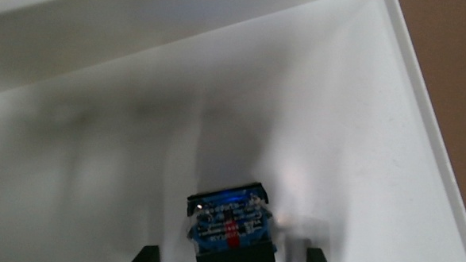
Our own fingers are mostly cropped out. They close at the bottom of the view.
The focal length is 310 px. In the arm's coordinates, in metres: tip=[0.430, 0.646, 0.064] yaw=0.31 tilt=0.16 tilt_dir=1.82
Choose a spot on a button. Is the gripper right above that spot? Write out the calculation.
Button: at (232, 243)
Where the gripper would land: (235, 259)
Error right in the image ≈ 0.000 m
Error up in the image ≈ 0.018 m
Image right, in the arm's axes = (cos(yaw), sin(yaw)) = (cos(0.31), sin(0.31)) = (0.952, 0.305)
Image up, in the arm's axes = (-sin(yaw), cos(yaw)) = (-0.305, 0.952)
Move = error right × image right + error up × image up = 0.000 × (0.952, 0.305) + 0.018 × (-0.305, 0.952) = (-0.005, 0.017) m
Goal = tip + move = (0.430, 0.646) + (-0.005, 0.017) = (0.425, 0.663) m
Length of the move = √((-0.005)² + 0.017²) = 0.018 m
Lined up (within 0.02 m)? 0.018 < 0.02, so yes
